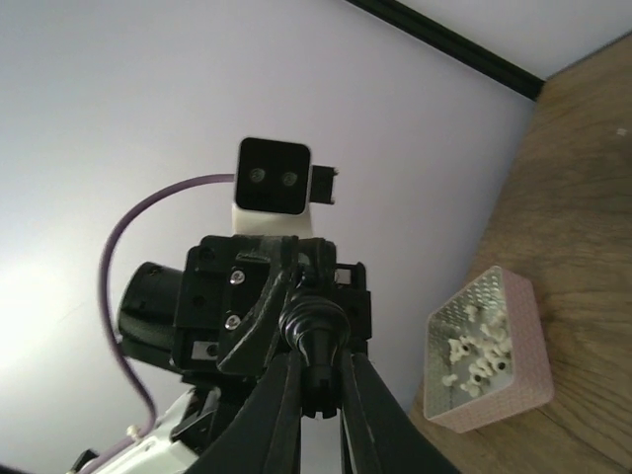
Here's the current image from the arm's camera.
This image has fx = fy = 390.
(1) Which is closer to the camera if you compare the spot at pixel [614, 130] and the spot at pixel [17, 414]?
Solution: the spot at pixel [614, 130]
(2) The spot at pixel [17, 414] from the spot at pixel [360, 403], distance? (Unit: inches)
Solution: 32.5 inches
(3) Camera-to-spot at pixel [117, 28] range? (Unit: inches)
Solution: 26.4 inches
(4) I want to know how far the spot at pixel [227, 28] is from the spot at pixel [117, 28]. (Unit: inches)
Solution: 7.5 inches
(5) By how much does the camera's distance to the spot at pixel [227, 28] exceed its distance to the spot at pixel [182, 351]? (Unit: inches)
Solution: 19.9 inches
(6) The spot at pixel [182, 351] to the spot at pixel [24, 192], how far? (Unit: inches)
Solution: 25.2 inches
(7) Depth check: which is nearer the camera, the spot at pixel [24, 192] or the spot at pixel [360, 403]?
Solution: the spot at pixel [360, 403]
